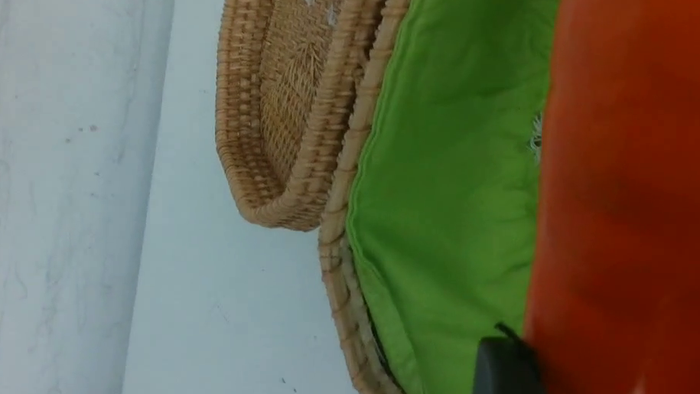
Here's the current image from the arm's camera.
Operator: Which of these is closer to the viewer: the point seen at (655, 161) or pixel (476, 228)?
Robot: Looks like the point seen at (655, 161).
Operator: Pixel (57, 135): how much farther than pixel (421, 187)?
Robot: Looks like 10.4 inches.
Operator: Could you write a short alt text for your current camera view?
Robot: Wicker baskets on a pale surface, partly hidden by a blurred object up close.
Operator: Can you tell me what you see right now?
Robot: I see two woven baskets on a pale surface, one of them lined with fabric, with a large blurry object close to the camera on the right.
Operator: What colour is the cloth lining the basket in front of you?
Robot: Bright green
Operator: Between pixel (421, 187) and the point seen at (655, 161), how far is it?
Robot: I'd say 6.5 inches.
